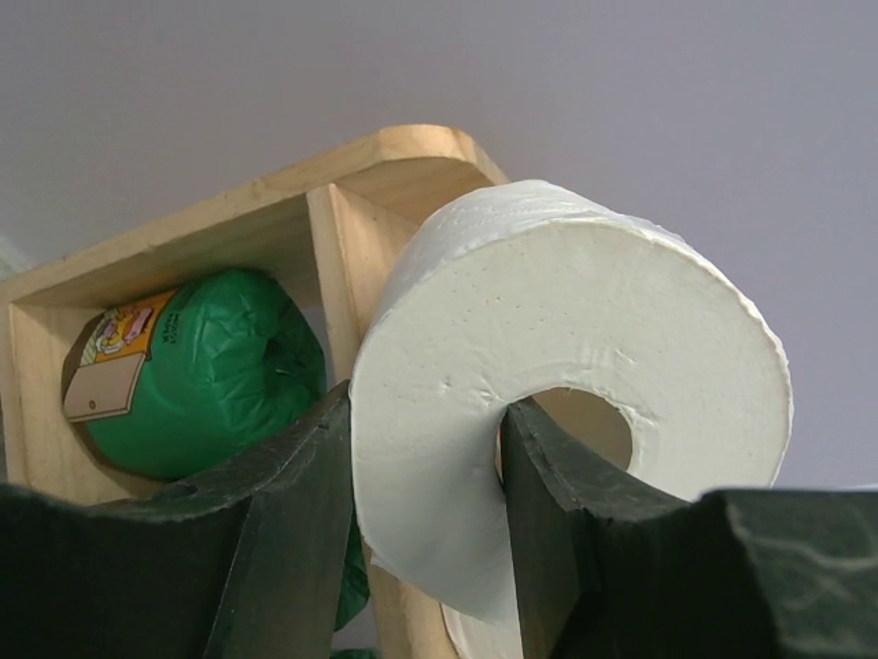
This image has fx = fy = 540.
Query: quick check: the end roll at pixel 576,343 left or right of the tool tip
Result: right
